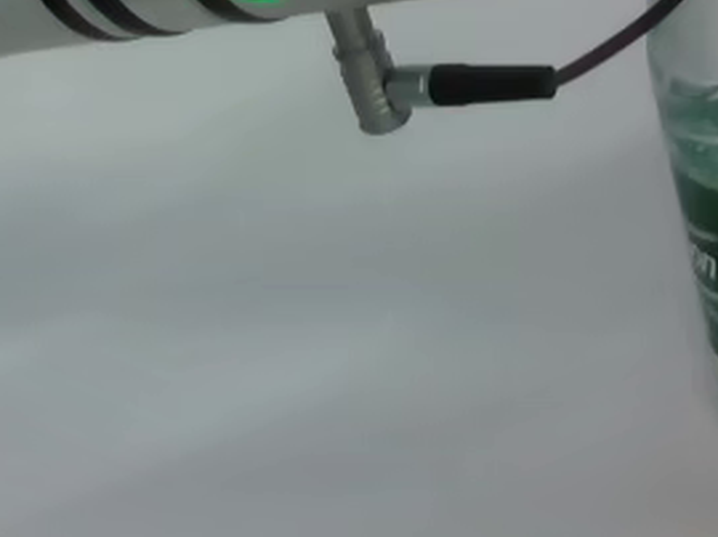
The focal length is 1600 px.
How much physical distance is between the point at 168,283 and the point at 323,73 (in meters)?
0.142

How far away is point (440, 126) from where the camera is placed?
58.2 cm

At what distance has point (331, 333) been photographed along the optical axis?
1.611 ft

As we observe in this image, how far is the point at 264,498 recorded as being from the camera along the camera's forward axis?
435 millimetres

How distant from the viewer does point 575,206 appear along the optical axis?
1.695 ft

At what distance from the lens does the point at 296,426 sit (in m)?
0.458

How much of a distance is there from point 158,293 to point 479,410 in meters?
0.137

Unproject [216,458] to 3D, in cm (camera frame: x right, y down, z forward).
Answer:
(-4.0, 5.3, 45.4)

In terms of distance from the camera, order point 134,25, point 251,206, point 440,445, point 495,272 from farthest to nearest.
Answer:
point 251,206, point 495,272, point 440,445, point 134,25

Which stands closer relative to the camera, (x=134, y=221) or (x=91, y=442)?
(x=91, y=442)

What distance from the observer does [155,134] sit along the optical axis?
634 mm

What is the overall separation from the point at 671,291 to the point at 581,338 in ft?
0.101

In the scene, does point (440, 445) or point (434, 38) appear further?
point (434, 38)

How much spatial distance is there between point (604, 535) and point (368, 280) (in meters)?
0.139

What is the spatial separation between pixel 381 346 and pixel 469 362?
0.029m

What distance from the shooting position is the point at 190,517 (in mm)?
436

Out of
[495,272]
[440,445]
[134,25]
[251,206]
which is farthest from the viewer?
[251,206]

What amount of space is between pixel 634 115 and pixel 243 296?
0.147 metres

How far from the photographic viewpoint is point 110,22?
1.104ft

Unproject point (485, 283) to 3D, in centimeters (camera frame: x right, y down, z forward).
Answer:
(3.8, 0.4, 49.4)

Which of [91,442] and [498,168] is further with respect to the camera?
[498,168]

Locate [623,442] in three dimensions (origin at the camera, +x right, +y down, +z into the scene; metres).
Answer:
(0.066, 0.043, 0.421)

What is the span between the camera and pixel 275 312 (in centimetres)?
50.8
